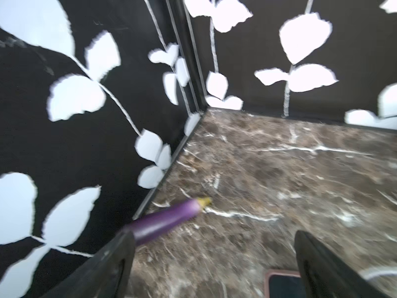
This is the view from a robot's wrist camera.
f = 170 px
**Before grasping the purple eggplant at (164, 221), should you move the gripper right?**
no

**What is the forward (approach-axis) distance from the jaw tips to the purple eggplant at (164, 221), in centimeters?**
About 17.1 centimeters, forward only.

